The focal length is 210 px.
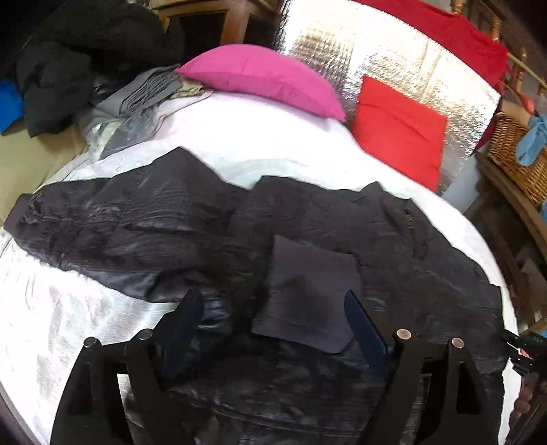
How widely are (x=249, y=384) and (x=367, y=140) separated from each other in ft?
2.14

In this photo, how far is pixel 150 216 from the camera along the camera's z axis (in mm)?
174

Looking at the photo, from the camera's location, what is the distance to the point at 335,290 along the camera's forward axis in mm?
164

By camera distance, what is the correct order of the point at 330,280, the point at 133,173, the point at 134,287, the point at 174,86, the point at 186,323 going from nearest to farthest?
the point at 186,323 < the point at 134,287 < the point at 330,280 < the point at 133,173 < the point at 174,86

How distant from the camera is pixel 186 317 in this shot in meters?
0.08

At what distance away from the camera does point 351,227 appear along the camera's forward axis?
252mm

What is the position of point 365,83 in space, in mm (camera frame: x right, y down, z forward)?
(338, -542, 557)

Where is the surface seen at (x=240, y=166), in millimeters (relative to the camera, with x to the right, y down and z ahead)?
(-54, -118, 350)

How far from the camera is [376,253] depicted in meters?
0.22

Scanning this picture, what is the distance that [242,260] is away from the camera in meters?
0.17

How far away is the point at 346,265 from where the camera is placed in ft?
0.62

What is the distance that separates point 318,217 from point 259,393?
0.635 feet

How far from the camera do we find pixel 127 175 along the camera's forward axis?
0.731 feet

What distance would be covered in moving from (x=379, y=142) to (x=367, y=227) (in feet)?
1.45

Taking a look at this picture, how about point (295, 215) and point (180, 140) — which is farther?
point (180, 140)

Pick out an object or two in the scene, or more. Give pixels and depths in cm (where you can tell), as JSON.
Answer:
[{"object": "silver foil panel", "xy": [393, 58]}, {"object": "white bedspread", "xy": [51, 318]}, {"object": "red pillow", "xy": [400, 130], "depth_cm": 54.0}, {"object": "pink pillow", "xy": [267, 79], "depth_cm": 32.9}, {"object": "wicker basket", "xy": [516, 151]}, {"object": "large black jacket", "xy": [144, 240], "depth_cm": 15.3}]

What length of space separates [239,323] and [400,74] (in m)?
0.91

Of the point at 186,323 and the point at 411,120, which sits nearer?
the point at 186,323
